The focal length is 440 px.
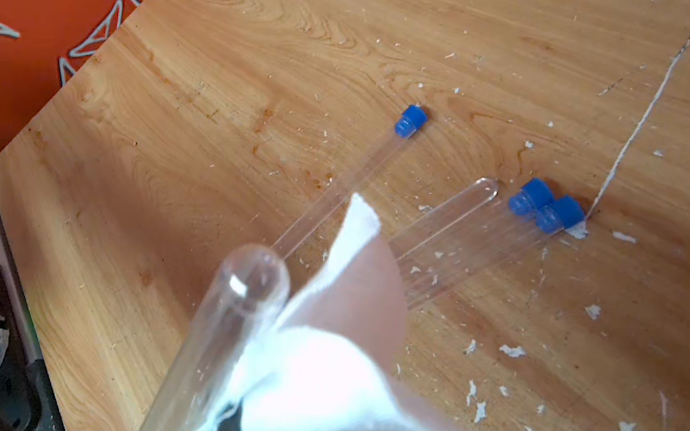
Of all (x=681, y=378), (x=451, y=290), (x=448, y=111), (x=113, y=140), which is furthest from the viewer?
(x=113, y=140)

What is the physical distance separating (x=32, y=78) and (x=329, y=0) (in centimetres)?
45.0

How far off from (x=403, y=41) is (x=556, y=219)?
0.607 feet

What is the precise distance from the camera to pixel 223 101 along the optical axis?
0.424 meters

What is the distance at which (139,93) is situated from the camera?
475 millimetres

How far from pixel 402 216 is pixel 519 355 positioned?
101 millimetres

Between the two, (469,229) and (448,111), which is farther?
(448,111)

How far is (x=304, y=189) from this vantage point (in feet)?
1.162

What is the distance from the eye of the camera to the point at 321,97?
1.271 ft

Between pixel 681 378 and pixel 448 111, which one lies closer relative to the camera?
pixel 681 378

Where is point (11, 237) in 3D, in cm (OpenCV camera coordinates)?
(-37.9, 2.6, 44.2)

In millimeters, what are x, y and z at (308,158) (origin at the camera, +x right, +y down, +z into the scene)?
(-32, -44, 366)

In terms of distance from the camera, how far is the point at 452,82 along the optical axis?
355 millimetres

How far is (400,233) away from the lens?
1.043 feet

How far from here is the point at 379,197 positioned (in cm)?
33.4

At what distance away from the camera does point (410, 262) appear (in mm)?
308

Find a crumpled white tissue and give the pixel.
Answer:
(316,380)

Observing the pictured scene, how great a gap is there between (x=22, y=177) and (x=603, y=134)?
0.582 metres
